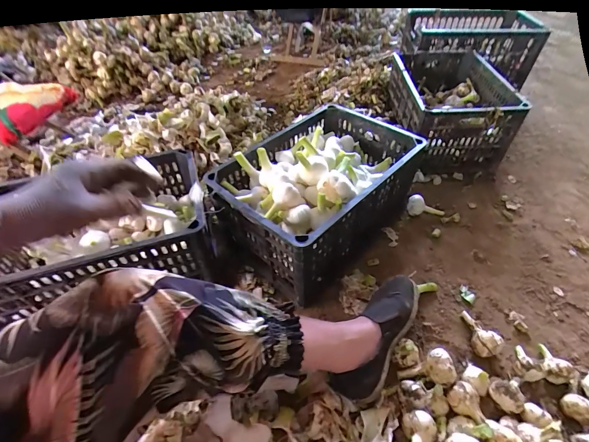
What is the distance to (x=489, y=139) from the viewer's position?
2.855 feet

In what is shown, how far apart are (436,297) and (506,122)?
0.53 metres

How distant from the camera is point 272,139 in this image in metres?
0.72

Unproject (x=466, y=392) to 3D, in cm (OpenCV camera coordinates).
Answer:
(29.2, 29.1, 51.5)

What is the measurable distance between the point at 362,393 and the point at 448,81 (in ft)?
3.56

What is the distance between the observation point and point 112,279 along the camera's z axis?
1.126ft

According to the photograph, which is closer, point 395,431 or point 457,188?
point 395,431

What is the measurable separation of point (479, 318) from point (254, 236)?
515 mm

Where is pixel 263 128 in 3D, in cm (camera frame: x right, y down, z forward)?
(-11.0, -33.0, 109.0)

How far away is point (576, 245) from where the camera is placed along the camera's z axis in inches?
29.94

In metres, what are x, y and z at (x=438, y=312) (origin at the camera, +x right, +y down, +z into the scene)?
(0.314, 0.199, 0.664)

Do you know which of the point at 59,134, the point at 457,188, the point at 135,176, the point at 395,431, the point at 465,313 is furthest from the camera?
the point at 59,134

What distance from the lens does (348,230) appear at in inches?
25.48

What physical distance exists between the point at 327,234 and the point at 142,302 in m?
0.32

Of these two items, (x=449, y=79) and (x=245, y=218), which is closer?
(x=245, y=218)

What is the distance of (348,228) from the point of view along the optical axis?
25.26 inches

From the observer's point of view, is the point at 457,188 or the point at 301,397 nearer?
the point at 301,397

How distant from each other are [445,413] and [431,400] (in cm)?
2.9

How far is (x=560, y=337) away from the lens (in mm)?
617

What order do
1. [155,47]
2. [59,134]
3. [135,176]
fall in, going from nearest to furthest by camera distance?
[135,176] < [59,134] < [155,47]

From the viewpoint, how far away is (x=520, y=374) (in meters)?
0.55

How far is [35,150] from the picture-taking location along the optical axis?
3.064ft

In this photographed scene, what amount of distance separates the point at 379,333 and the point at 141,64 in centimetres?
126.3
